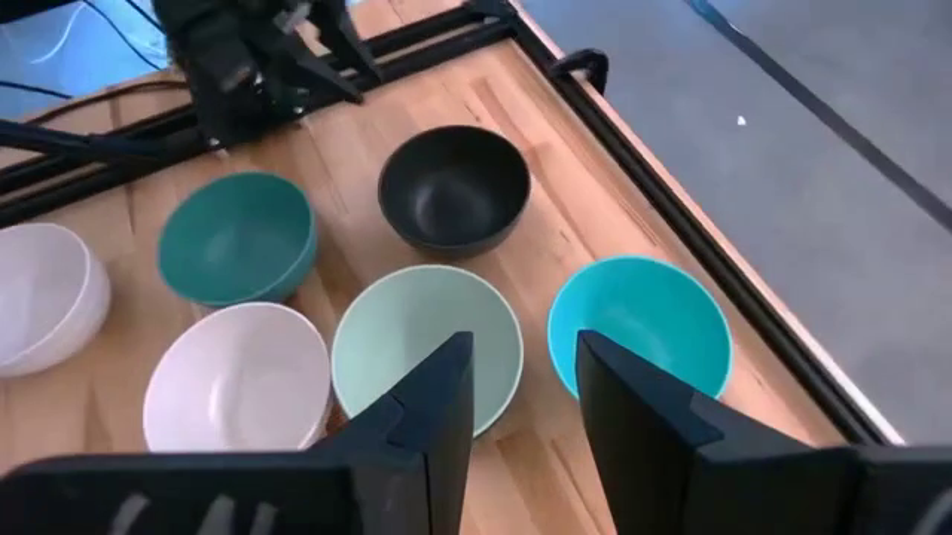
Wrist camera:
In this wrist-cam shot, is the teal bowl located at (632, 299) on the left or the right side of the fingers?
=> Right.
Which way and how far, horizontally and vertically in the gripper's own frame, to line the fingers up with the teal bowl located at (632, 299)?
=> Right by 128 millimetres and down by 131 millimetres.
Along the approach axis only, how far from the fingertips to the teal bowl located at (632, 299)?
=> Around 321 millimetres.
